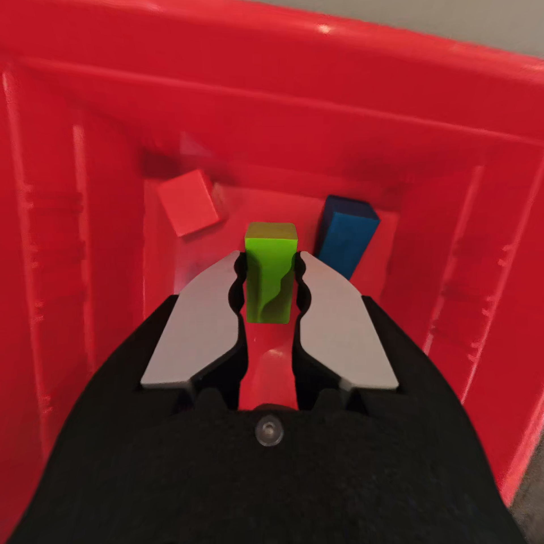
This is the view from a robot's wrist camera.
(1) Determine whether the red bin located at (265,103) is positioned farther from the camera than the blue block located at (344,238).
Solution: No
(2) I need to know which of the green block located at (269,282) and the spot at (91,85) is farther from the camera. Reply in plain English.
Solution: Of the two, the green block located at (269,282) and the spot at (91,85), the farther is the green block located at (269,282).
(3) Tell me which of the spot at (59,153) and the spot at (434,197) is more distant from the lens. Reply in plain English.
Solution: Comparing the spot at (59,153) with the spot at (434,197), the object at greater depth is the spot at (434,197).
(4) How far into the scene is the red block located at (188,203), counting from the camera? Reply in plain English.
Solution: From the look of it, the red block located at (188,203) is 134 mm from the camera.
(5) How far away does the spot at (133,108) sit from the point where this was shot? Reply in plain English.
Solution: The depth of the spot at (133,108) is 102 mm.
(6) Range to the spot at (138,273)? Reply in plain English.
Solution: From where the picture was taken, the spot at (138,273) is about 167 mm away.
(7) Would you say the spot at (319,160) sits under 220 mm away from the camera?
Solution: Yes
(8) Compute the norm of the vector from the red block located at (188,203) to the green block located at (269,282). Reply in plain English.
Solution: The 3D distance between the red block located at (188,203) and the green block located at (269,282) comes to 67 mm.
